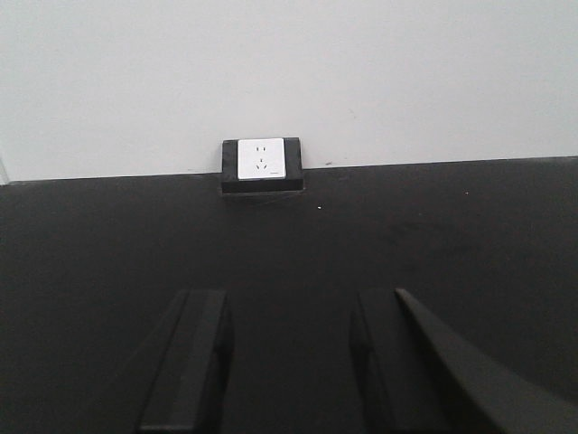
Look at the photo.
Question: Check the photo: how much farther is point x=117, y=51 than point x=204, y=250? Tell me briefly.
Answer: It's 0.103 m deeper.

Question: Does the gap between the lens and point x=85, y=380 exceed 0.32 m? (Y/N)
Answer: Y

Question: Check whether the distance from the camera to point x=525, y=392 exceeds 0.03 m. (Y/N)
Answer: Y

